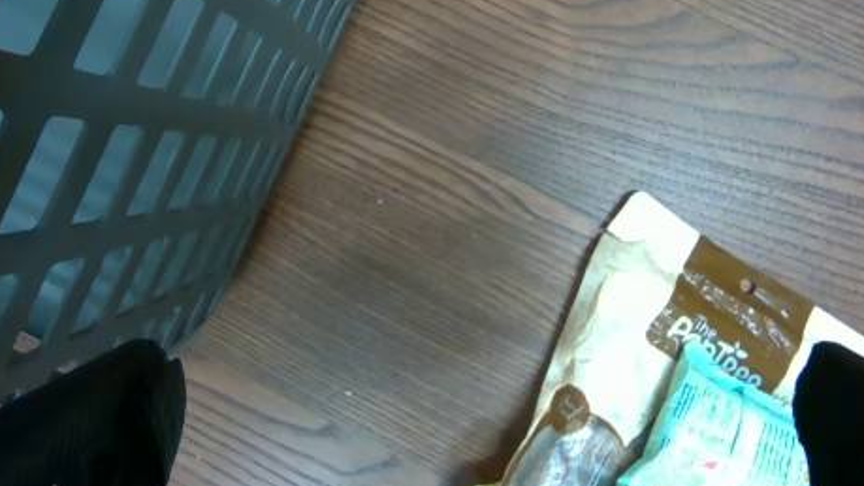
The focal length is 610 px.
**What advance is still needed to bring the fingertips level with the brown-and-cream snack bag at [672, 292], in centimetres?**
around 17.8 centimetres

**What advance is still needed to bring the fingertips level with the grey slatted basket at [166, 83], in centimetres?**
around 8.9 centimetres

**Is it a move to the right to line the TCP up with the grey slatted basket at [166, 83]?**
no

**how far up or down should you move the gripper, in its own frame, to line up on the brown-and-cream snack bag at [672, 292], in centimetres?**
12.3 centimetres down

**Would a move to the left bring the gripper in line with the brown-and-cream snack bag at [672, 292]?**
no

